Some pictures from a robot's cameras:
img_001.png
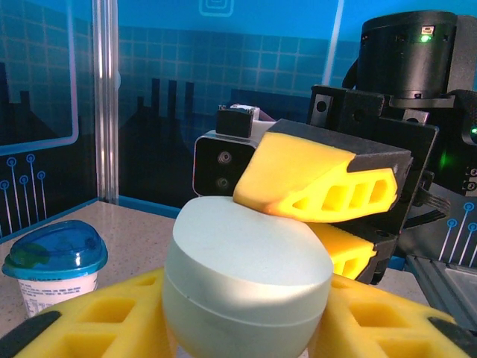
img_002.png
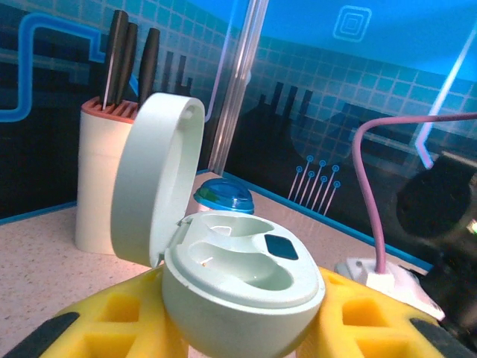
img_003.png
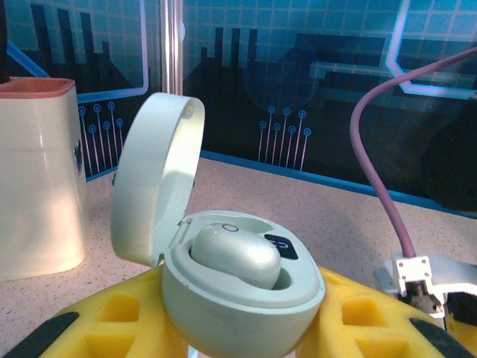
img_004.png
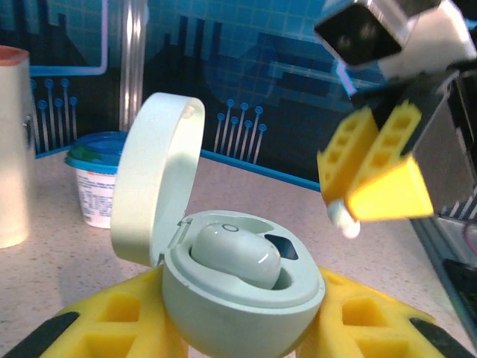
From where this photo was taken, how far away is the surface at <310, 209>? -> 55.1 centimeters, roughly.
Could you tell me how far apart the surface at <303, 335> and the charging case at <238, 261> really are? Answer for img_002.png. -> It's about 2.2 centimeters.
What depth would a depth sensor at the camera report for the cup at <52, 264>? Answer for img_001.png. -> The camera is 29.4 centimeters from the cup at <52, 264>.
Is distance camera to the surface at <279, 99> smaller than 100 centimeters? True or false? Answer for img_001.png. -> true
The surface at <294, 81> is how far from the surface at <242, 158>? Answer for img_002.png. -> Approximately 27.3 centimeters.
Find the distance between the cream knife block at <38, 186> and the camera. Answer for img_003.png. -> 28.6 centimeters.
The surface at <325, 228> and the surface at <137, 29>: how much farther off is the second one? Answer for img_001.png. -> Depth difference is 51.2 centimeters.
